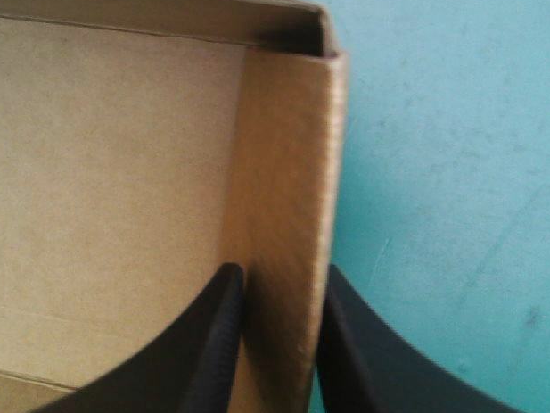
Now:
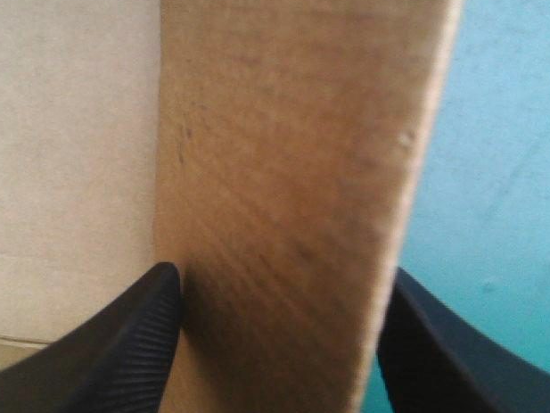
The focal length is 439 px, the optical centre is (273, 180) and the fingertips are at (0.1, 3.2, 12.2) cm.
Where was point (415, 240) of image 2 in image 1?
[397, 322]
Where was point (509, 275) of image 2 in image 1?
[481, 357]
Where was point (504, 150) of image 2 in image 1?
[469, 249]
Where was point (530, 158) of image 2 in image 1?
[491, 256]
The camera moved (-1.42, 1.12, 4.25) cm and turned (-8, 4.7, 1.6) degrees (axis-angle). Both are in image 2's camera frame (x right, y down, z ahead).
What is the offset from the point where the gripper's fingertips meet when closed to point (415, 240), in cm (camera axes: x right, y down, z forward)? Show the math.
In image 1: (397, 322)
Lens distortion: small
Corrected for the turn = (397, 322) rotated by (8, -4.7, -1.6) degrees = (358, 252)
Disparity in x = 358 - 415 = -57 px
Pixels from centre = 358 - 273 = 85 px
Depth = (focal length * move right - pixels from centre * move ahead) / disparity = (439 * (-1.42) - 85 * 4.25) / (-57) = (-623.38 - 361.25) / (-57) = -984.63 / (-57) = 17.3 cm
Right of the camera = (x - centre x) * depth / focal length = (415 - 273) * 17.3 / 439 = 5.6 cm
Down from the camera = (y - centre y) * depth / focal length = (240 - 180) * 17.3 / 439 = 2.4 cm
From the fingertips = (right, down, depth) - fingertips = (5.6, 2.4, 17.3) - (0.1, 3.2, 12.2) = (5.5, -0.8, 5.1) cm
Between the fingers? no
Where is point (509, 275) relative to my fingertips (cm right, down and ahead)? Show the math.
In image 1: (481, 357)
Lens distortion: small
Corrected for the turn = (481, 357) rotated by (8, -4.7, -1.6) degrees = (434, 280)
Disparity in x = 434 - 509 = -75 px
Pixels from centre = 434 - 273 = 161 px
Depth = (focal length * move right - pixels from centre * move ahead) / disparity = (439 * (-1.42) - 161 * 4.25) / (-75) = (-623.38 - 684.25) / (-75) = -1307.63 / (-75) = 17.4 cm
Right of the camera = (x - centre x) * depth / focal length = (509 - 273) * 17.4 / 439 = 9.4 cm
Down from the camera = (y - centre y) * depth / focal length = (275 - 180) * 17.4 / 439 = 3.8 cm
From the fingertips = (right, down, depth) - fingertips = (9.4, 3.8, 17.4) - (0.1, 3.2, 12.2) = (9.3, 0.6, 5.2) cm
Between the fingers? no
